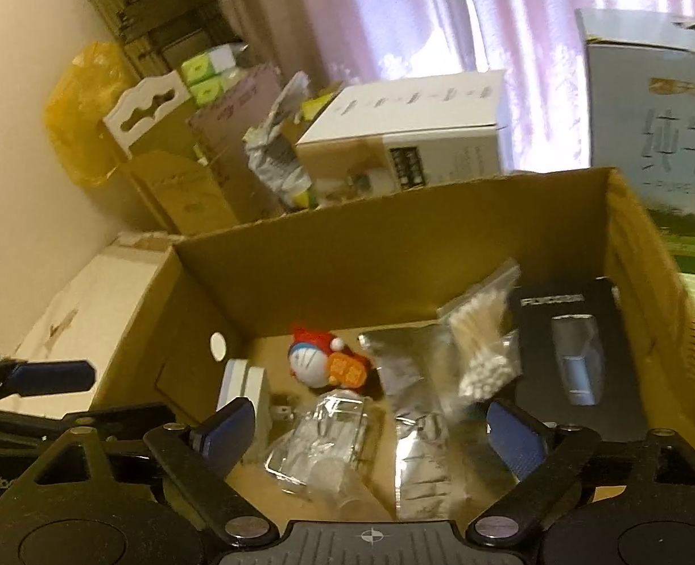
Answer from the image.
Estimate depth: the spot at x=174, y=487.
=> Around 2.7 in.
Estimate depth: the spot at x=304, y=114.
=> Around 37.6 in.
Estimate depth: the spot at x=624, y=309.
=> Around 9.4 in.
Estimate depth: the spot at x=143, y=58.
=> Around 49.8 in.
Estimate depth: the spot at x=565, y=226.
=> Around 10.0 in.
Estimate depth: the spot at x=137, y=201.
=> Around 55.9 in.
